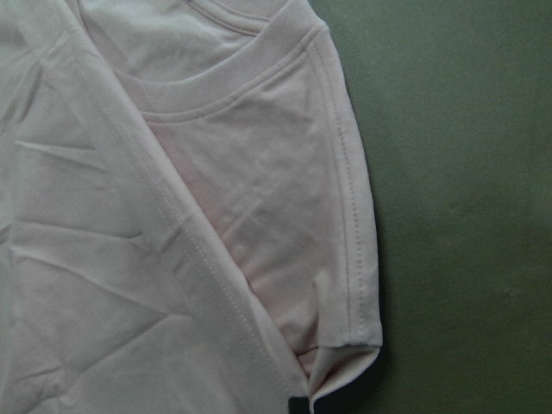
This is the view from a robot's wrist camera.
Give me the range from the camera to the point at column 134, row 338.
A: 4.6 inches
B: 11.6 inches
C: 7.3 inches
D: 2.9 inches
C: 7.3 inches
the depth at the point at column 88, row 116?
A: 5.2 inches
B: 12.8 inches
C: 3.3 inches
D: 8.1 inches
D: 8.1 inches
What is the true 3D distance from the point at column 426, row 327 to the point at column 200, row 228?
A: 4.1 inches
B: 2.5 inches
A: 4.1 inches
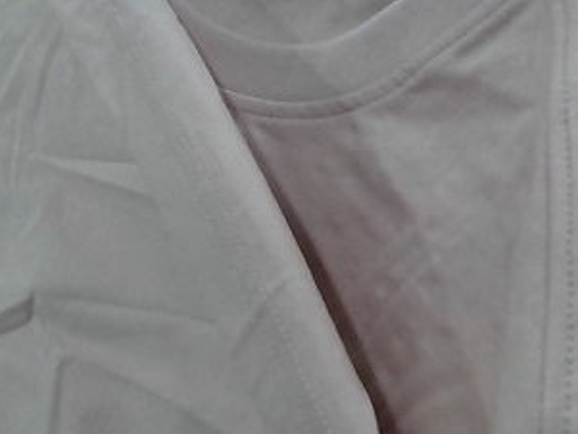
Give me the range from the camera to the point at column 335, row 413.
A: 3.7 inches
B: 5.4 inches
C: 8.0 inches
C: 8.0 inches
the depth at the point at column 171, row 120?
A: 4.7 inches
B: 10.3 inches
B: 10.3 inches
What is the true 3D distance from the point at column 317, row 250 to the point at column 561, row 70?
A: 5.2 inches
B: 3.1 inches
B: 3.1 inches
